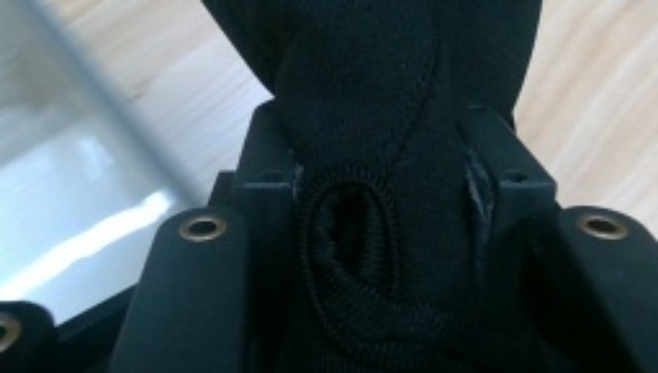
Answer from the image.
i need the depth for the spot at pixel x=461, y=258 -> Roughly 3.4 inches.
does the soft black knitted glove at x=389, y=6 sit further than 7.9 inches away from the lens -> No.
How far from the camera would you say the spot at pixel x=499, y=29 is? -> Roughly 4.8 inches.
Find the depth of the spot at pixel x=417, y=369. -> Roughly 3.3 inches.
